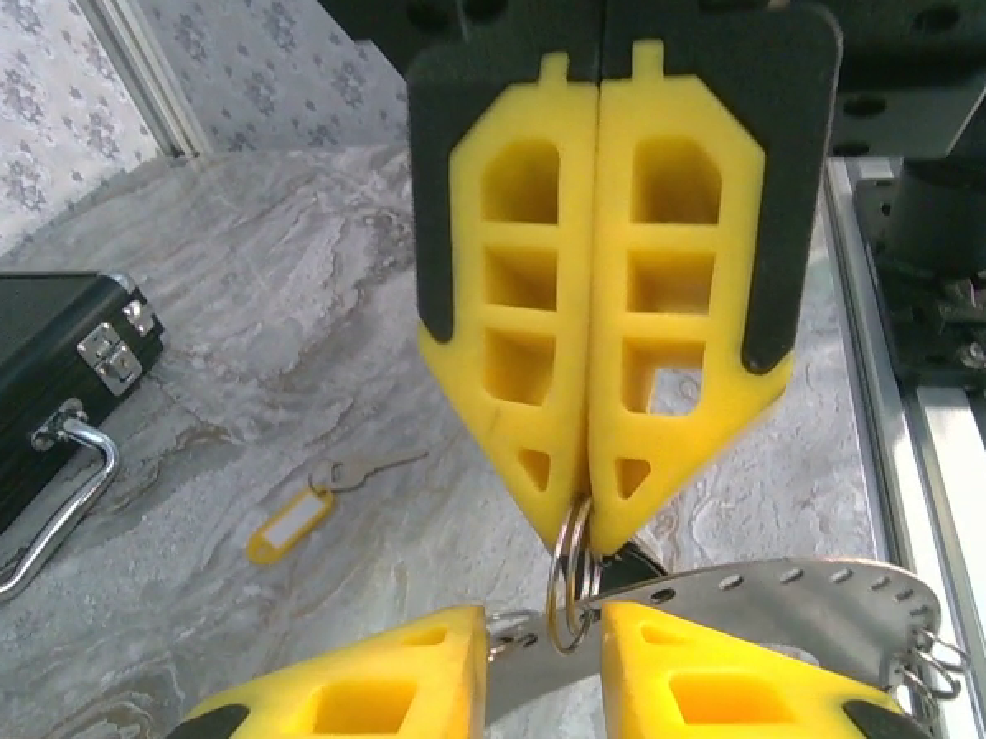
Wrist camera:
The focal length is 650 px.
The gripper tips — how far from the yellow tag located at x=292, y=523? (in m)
0.256m
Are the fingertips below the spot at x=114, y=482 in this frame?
yes
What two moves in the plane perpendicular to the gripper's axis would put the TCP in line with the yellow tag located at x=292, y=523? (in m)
0.121m left / 0.122m down
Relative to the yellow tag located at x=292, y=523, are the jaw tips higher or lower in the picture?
lower
